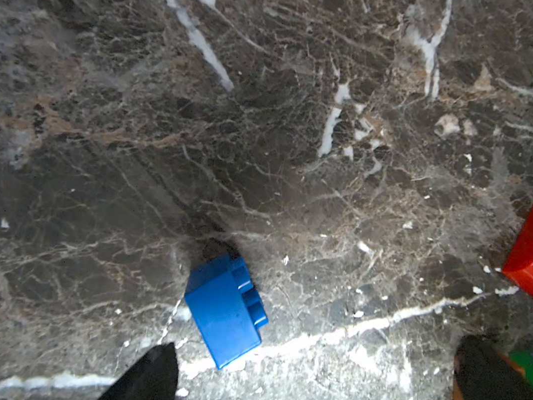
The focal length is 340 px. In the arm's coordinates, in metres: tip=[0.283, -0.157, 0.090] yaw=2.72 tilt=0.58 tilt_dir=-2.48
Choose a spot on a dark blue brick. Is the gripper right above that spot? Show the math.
Dark blue brick: pixel (226, 310)
Where the gripper would land: (270, 280)
Error right in the image: about -0.023 m
Error up in the image: about 0.000 m
Image right, in the arm's axes = (cos(yaw), sin(yaw)) = (cos(2.72), sin(2.72)) = (-0.912, 0.409)
Image up, in the arm's axes = (-sin(yaw), cos(yaw)) = (-0.409, -0.912)
Move = error right * image right + error up * image up = -0.023 * (-0.912, 0.409) + 0.000 * (-0.409, -0.912) = (0.021, -0.009) m
Goal = tip + move = (0.283, -0.157) + (0.021, -0.009) = (0.304, -0.166) m
Distance to move = sqrt(0.021^2 + (-0.009)^2) = 0.023 m
Lined up (within 0.02 m)? 0.023 >= 0.02, so no
